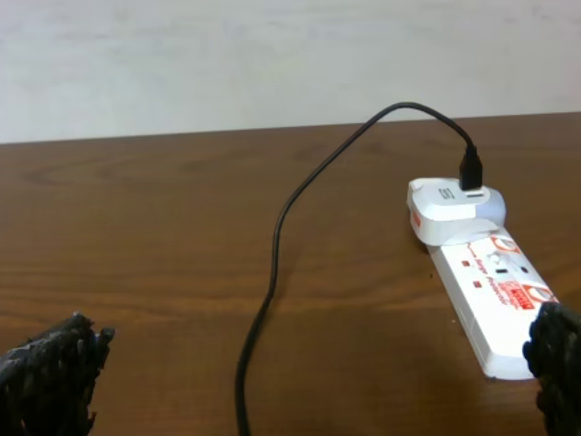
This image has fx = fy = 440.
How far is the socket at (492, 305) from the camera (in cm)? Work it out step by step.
True span: about 6.5 cm
Endpoints: (460, 321), (545, 282)
Span in pixels = sqrt((545 - 460)^2 + (321 - 282)^2) = 94 px
Distance from the camera = focal length * true span / span in pixels = 440 * 6.5 / 94 = 30.4 cm
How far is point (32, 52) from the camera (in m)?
0.552
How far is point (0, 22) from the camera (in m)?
0.532
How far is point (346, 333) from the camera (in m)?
0.300
